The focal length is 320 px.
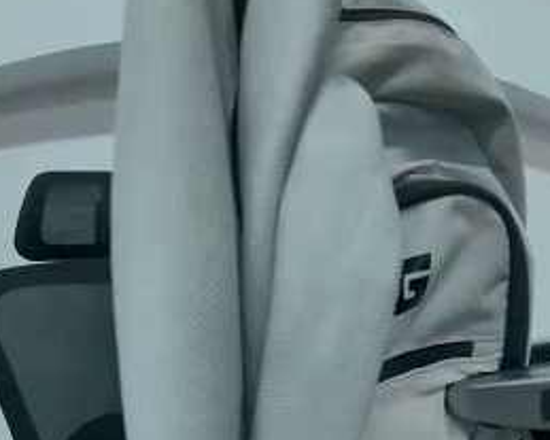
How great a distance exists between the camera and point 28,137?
27.67 inches

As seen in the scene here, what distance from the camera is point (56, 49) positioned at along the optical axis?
0.584 metres

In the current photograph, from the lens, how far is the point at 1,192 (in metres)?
0.678

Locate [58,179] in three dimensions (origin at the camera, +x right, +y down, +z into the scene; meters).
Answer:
(-0.371, -0.089, 0.499)

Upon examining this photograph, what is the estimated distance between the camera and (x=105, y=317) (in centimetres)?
49.8

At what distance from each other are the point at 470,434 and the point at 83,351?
0.549m

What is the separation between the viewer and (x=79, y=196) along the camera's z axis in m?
0.519

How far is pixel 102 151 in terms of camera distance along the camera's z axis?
72.3 cm

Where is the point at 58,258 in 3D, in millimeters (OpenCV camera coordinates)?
(-363, 48, 467)

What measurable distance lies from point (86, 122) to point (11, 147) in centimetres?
22.1

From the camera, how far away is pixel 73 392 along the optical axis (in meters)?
0.411

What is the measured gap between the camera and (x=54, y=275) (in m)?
0.459

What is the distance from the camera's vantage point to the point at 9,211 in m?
0.675

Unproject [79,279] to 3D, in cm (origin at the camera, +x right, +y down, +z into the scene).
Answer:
(-33.8, 9.0, 48.8)
